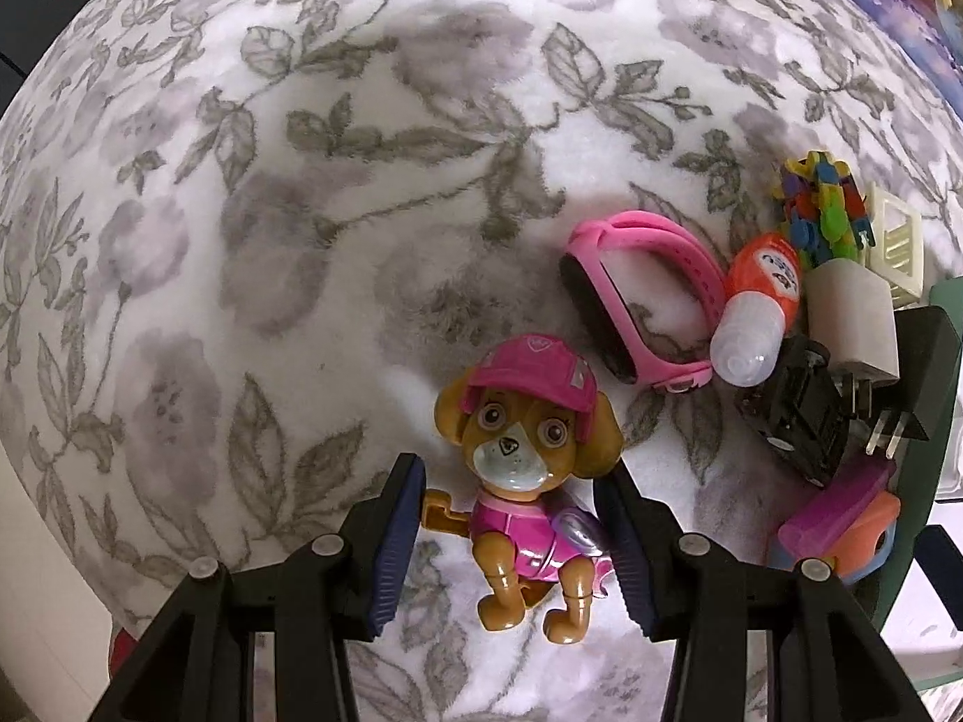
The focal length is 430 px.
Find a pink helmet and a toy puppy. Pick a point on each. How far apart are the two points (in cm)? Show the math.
Pink helmet: at (532, 364), depth ~ 9.5 cm
Toy puppy: at (528, 418), depth ~ 9.5 cm
Offset in the image plane ~ 1.2 cm
Depth offset = 9.5 - 9.5 = 0.0 cm
Total distance = sqrt(offset in the image plane**2 + depth offset**2) = sqrt(1.2**2 + 0.0**2) = 1.2 cm
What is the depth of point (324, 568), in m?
0.07
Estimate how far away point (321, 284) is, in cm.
13.3
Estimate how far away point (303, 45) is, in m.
0.14
